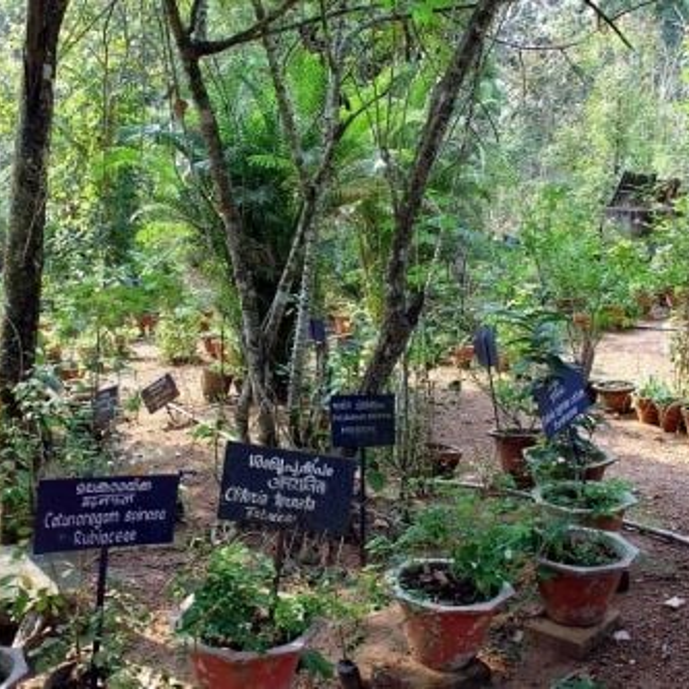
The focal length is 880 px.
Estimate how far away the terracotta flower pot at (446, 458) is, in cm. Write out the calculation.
Edge pixels: (427, 456), (462, 456)
Actual size ≈ 20.0 cm
Apparent size = 462 - 427 = 35 px
Distance = focal length * actual size / apparent size = 880 * 20.0 / 35 = 502.9 cm
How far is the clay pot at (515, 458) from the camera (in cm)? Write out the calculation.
Edge pixels: (518, 428), (519, 488)
Actual size ≈ 34.3 cm
Apparent size = sqrt((519 - 518)^2 + (488 - 428)^2) = 60 px
Distance = focal length * actual size / apparent size = 880 * 34.3 / 60 = 503.1 cm
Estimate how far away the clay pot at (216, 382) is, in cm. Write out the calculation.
Edge pixels: (212, 366), (212, 403)
Actual size ≈ 29.4 cm
Apparent size = 403 - 366 = 37 px
Distance = focal length * actual size / apparent size = 880 * 29.4 / 37 = 699.2 cm
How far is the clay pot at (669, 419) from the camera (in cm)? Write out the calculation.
Edge pixels: (670, 401), (670, 433)
Actual size ≈ 23.0 cm
Apparent size = 433 - 401 = 32 px
Distance = focal length * actual size / apparent size = 880 * 23.0 / 32 = 632.5 cm
